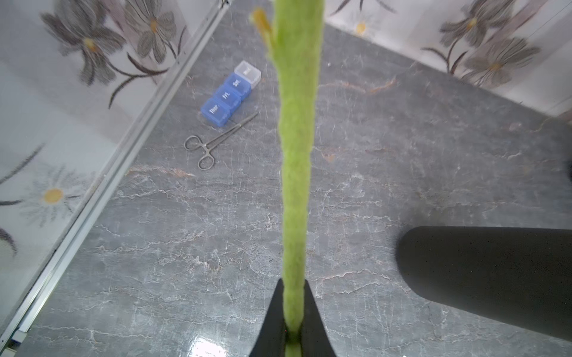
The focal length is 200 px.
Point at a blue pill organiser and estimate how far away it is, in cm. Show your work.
Pixel: (217, 109)
Endpoints: (209, 120), (253, 66)
Size in the image = √((253 − 209)² + (120 − 66)²) = 70 px
Actual size ≈ 11.7 cm
Depth = focal length × actual size / size in the image = 200 × 11.7 / 70 = 33.4 cm
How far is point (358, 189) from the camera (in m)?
0.326
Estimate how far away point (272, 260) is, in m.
0.284
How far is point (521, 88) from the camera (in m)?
0.428
